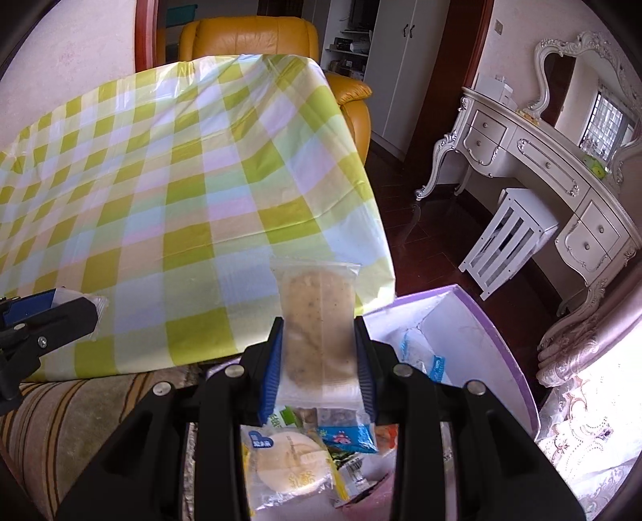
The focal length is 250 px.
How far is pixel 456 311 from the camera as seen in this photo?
0.280 metres

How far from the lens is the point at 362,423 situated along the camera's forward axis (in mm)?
209

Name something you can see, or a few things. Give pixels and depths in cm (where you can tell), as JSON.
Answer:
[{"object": "clear-wrapped oat cake", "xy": [317, 321]}, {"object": "striped rug", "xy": [60, 409]}, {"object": "white stool", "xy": [510, 241], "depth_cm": 79.5}, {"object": "purple-rimmed box", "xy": [506, 355], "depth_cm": 21.9}, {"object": "blue-wrapped snack", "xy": [349, 437], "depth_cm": 20.3}, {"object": "round wafer packet", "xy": [291, 461], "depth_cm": 16.0}]

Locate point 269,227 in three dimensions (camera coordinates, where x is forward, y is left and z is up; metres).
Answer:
(0.255, 0.053, 0.039)

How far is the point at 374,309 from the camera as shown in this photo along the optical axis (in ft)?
0.728

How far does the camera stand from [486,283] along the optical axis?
96.3 centimetres

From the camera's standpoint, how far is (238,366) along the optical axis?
0.256 ft

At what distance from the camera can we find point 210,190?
0.285m

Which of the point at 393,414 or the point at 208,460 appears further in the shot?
the point at 393,414

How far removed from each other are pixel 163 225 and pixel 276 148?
175 millimetres

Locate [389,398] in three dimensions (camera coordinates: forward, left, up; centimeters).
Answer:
(6.9, -2.2, -4.3)

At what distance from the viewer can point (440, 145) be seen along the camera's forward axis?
3.692ft

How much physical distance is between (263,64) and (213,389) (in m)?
0.553

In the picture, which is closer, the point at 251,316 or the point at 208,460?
the point at 208,460

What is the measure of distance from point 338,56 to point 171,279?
298.0 cm

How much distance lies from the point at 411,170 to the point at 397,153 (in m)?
0.344

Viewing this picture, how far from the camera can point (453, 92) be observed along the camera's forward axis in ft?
3.231

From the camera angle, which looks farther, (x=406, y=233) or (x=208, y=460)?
(x=406, y=233)
